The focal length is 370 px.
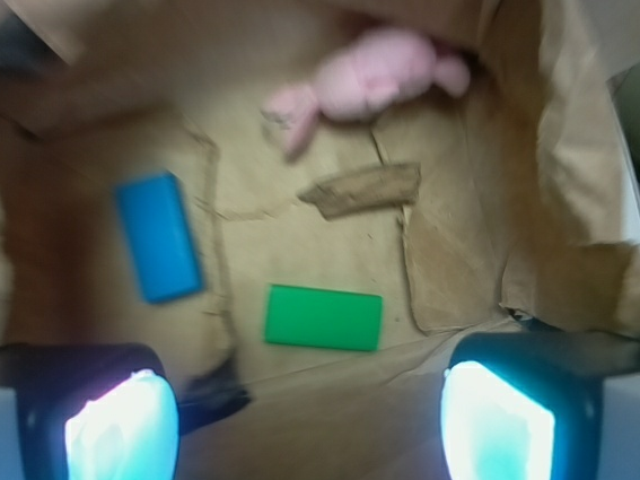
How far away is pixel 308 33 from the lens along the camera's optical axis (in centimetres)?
19.5

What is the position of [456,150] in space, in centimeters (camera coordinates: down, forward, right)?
(-5.2, 22.0, 8.0)

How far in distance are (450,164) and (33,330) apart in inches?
9.32

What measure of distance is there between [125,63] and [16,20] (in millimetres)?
79

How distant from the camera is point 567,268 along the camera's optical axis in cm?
17.0

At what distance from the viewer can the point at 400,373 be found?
0.676ft

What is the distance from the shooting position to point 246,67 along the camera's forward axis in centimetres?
20.3

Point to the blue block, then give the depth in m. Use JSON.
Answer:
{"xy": [158, 235], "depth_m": 0.181}

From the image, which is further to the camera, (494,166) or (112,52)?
(494,166)

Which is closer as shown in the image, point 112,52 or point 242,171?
point 112,52

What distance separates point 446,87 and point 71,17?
16.5cm

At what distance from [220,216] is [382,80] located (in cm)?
10.8

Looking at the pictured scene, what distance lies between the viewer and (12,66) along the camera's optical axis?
100mm

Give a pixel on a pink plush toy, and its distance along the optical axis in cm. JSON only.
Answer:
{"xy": [365, 80], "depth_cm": 17.9}

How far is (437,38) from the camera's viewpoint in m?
0.175

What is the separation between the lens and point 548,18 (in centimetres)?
11.5

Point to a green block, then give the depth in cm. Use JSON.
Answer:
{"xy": [324, 317], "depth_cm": 19.6}

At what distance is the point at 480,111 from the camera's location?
0.209m

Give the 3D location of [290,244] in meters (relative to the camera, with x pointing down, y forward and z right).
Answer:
(0.003, 0.208, -0.016)
